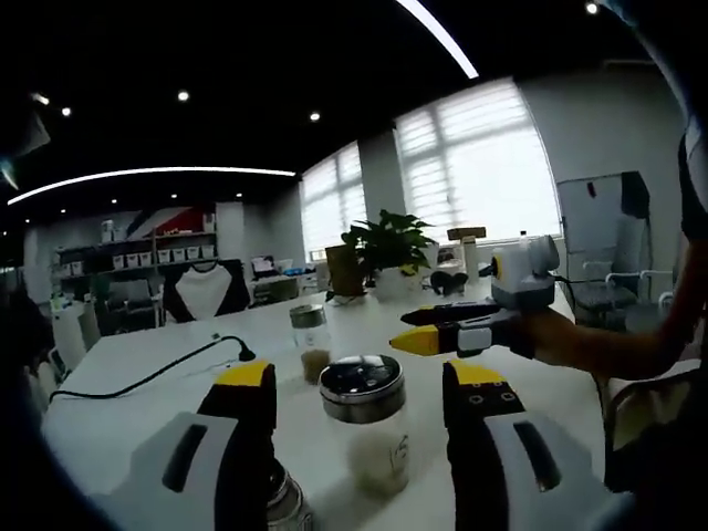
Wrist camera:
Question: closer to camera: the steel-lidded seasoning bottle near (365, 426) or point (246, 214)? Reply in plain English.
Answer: The steel-lidded seasoning bottle near (365, 426) is in front.

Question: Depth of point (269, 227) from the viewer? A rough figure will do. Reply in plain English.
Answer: Around 5.2 m.

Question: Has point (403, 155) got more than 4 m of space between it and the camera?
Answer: no

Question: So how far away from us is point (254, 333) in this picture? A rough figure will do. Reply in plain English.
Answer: That's 0.6 m.

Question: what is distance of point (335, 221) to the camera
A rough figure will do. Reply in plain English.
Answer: Point (335, 221) sits about 3.7 m away.

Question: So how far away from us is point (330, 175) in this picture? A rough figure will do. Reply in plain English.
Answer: Approximately 3.7 m.

